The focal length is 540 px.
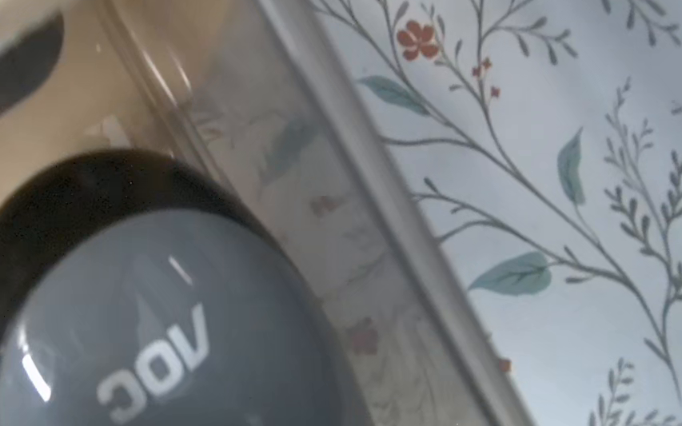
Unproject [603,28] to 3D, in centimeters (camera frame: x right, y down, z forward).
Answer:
(9.3, -6.5, 24.4)

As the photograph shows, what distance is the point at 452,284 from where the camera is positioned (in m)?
0.218

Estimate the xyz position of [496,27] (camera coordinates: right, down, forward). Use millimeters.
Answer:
(54, -65, 230)

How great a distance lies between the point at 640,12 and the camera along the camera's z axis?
0.249m

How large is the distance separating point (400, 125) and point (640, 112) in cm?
9.3

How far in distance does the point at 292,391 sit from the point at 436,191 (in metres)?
0.142

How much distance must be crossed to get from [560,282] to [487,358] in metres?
0.039

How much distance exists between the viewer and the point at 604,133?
242mm

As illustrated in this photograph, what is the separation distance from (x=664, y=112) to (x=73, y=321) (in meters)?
0.240

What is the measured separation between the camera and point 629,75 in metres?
0.246

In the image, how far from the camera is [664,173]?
24.9 centimetres

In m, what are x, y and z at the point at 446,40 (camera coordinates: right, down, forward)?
(0.036, -0.061, 0.223)

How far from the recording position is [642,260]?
24.4 centimetres

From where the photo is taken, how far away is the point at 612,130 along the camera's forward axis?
0.797 ft

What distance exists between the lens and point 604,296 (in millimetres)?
238

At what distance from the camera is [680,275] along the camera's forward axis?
0.248 metres
